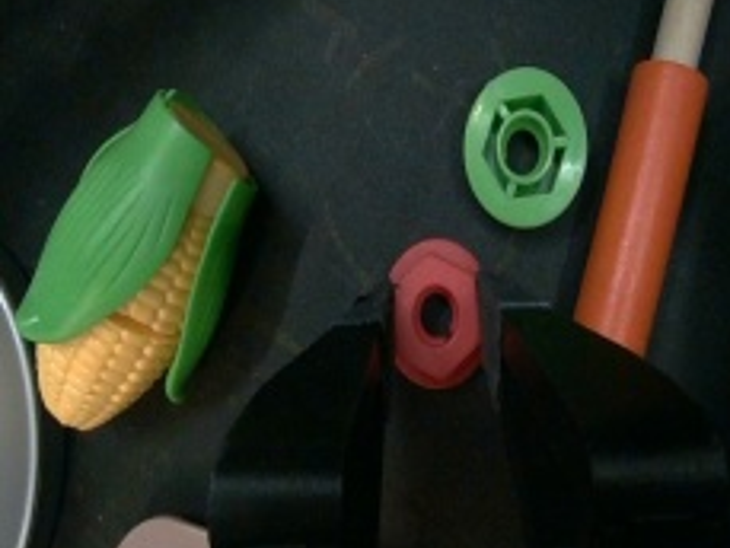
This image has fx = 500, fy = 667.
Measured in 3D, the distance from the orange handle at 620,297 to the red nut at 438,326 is 5.0 cm.
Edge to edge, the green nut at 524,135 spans 3.1 cm.
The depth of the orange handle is 13.0 cm.
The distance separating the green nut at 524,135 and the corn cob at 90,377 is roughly 12.7 cm.
